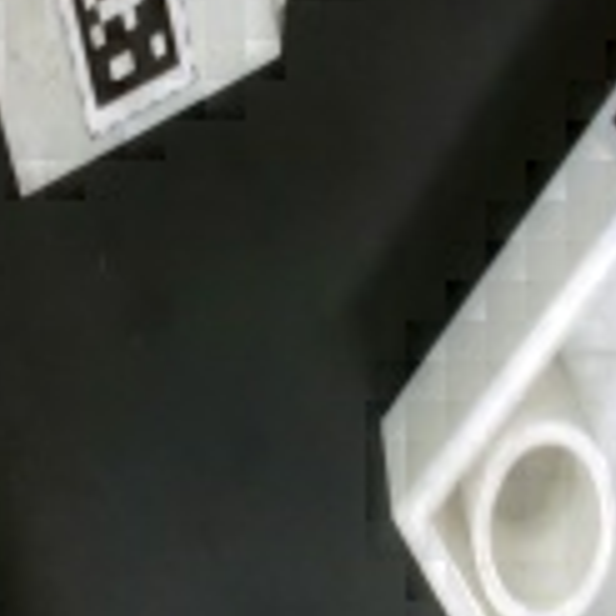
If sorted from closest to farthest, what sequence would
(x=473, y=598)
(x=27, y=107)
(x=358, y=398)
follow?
(x=27, y=107) < (x=473, y=598) < (x=358, y=398)

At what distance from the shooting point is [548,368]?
0.202 m

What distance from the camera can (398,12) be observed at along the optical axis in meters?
0.198

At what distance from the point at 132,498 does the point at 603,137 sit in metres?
0.135

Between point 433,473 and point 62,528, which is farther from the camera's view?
point 62,528

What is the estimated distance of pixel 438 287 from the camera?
212 millimetres

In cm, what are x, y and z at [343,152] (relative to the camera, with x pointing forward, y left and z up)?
(20.4, -0.9, 2.2)

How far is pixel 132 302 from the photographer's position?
8.34 inches

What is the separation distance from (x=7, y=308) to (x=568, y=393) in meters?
0.147

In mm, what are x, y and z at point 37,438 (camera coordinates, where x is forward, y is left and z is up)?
(220, 77, -21)

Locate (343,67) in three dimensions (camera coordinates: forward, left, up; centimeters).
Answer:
(20.0, -0.9, 3.4)

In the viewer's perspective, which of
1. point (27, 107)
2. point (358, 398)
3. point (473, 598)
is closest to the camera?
point (27, 107)

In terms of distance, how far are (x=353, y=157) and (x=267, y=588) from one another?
0.076 m

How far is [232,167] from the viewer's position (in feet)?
0.672

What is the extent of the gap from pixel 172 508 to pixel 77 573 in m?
0.031

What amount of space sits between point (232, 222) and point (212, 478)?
0.043 metres

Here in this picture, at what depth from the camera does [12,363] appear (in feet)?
0.706

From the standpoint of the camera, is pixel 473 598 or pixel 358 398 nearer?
pixel 473 598

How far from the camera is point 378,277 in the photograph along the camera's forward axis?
0.692ft

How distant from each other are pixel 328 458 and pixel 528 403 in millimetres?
57

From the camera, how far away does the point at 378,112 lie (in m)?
0.202

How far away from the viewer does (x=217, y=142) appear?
203 mm
